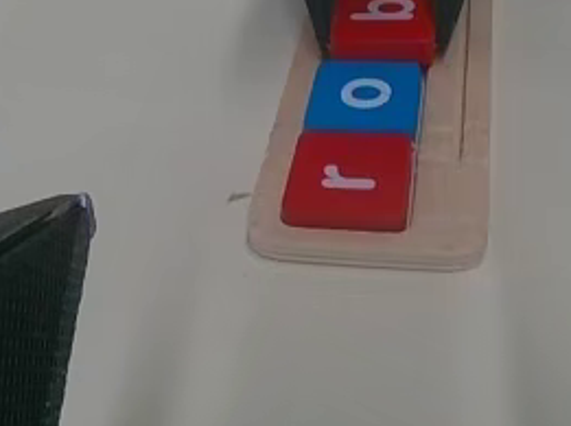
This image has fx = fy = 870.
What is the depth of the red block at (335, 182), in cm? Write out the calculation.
Real span ≈ 3.1 cm
Opposite edges: (287, 182), (412, 182)
Span in the image = 412 − 287 = 125 px
Depth = focal length × real span ÷ span in the image = 870 × 3.1 ÷ 125 = 21.6 cm
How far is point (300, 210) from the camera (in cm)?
21.4
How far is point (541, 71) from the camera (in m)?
0.255
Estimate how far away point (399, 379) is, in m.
0.185
